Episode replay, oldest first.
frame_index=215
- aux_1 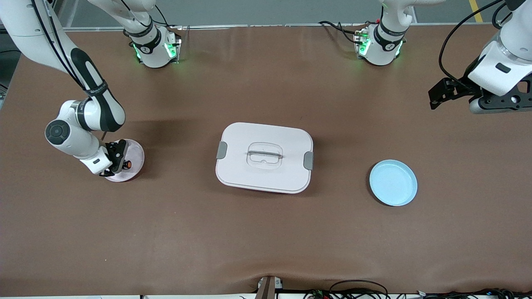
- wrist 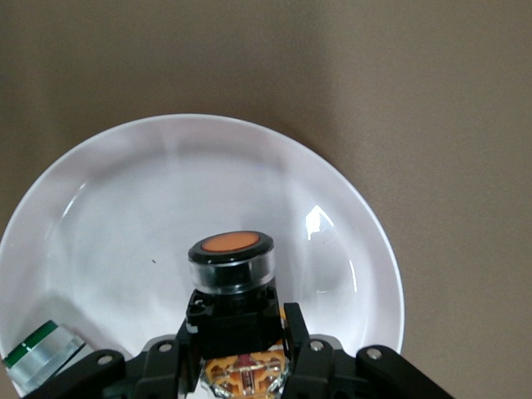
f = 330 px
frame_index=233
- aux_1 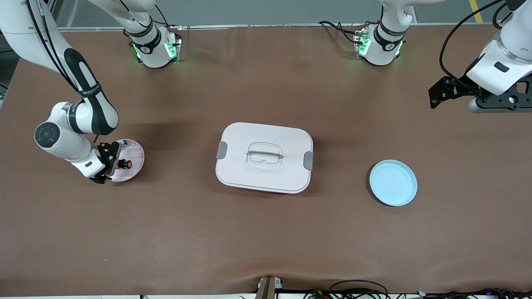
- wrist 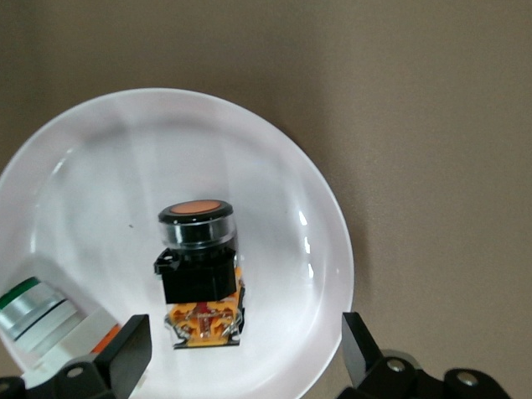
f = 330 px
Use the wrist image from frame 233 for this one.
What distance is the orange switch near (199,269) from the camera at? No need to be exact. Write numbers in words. Fourteen centimetres.
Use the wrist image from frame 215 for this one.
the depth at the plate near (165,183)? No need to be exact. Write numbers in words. Fifteen centimetres.
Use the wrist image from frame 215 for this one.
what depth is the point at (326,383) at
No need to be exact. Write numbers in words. Nine centimetres.
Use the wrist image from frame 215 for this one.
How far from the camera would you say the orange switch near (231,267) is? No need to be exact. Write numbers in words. Twelve centimetres.
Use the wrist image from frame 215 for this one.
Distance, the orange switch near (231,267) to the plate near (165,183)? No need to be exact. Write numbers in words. Five centimetres.
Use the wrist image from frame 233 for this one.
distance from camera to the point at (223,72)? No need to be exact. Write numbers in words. Sixteen centimetres.
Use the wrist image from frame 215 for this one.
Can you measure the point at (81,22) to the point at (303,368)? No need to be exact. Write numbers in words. Sixteen centimetres.
